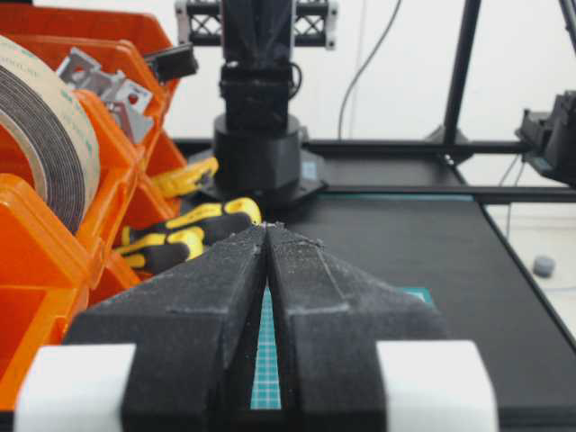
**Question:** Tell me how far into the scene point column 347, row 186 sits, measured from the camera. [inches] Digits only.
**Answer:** 36.9

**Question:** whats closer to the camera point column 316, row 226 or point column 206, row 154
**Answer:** point column 316, row 226

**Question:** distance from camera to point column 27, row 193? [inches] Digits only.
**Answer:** 8.8

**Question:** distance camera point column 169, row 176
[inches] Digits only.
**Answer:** 21.1

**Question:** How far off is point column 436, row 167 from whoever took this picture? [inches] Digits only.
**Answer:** 41.8

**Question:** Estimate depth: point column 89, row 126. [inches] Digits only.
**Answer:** 10.8

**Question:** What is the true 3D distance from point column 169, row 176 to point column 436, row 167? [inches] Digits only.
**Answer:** 25.9

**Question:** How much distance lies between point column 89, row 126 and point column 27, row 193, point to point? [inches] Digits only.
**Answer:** 2.4

